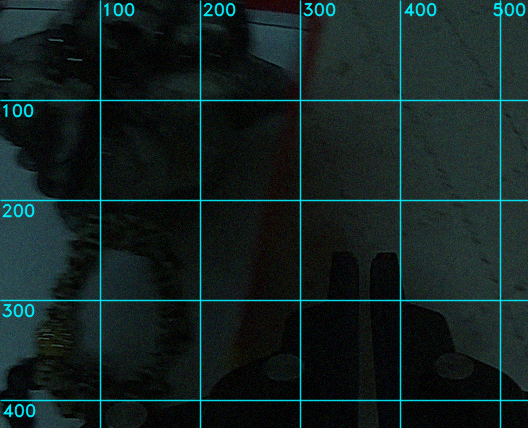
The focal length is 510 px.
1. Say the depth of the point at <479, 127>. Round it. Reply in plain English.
Looks like 17 cm.
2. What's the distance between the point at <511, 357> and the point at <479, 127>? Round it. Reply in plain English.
approx 8 cm
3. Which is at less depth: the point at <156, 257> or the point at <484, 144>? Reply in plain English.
That's the point at <156, 257>.
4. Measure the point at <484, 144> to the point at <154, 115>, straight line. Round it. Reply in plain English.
Roughly 11 cm.
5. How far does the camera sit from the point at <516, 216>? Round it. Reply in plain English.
Its depth is about 15 cm.
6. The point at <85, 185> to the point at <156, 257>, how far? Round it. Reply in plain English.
My estimate is 3 cm.
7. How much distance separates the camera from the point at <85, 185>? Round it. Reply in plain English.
The camera is 14 cm from the point at <85, 185>.
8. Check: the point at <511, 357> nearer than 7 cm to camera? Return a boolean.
False
